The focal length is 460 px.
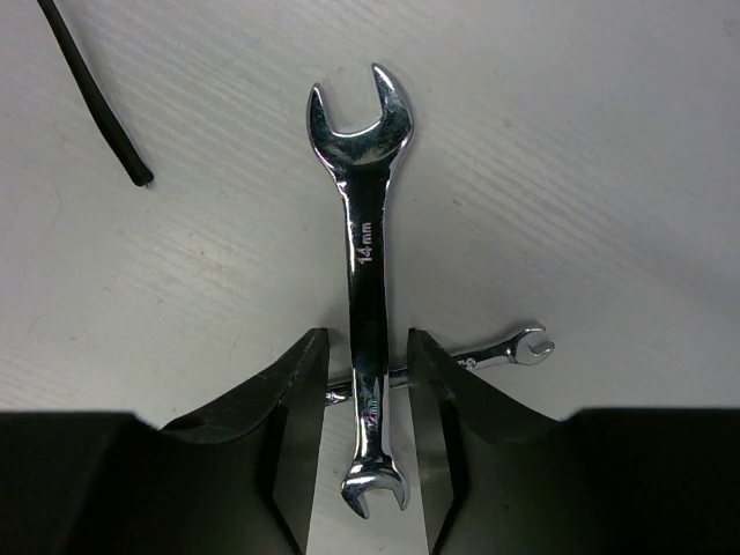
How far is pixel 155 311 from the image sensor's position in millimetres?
149

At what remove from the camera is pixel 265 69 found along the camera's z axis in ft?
0.404

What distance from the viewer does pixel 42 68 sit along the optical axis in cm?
12.5

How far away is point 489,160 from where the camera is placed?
12.9 centimetres

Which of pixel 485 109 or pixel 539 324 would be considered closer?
pixel 485 109

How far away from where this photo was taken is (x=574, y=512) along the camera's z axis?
0.114 ft

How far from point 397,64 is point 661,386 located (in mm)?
135

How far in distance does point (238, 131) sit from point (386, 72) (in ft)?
0.146

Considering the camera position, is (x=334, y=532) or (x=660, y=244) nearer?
(x=660, y=244)

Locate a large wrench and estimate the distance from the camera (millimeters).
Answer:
(364, 249), 136 millimeters

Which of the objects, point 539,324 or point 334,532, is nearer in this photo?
point 539,324

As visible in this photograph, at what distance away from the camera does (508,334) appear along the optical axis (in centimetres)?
14.8

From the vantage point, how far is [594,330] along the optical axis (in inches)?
5.75

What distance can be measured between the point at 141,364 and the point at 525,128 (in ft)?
0.473

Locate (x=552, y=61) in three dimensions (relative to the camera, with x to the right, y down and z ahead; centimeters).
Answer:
(5.0, -5.7, 12.0)

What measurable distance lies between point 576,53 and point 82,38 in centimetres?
13.2

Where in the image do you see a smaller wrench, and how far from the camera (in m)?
(509, 347), 0.148 m

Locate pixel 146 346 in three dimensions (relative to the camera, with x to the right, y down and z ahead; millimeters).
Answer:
(-74, 24, 153)

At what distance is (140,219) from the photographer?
13.8 centimetres
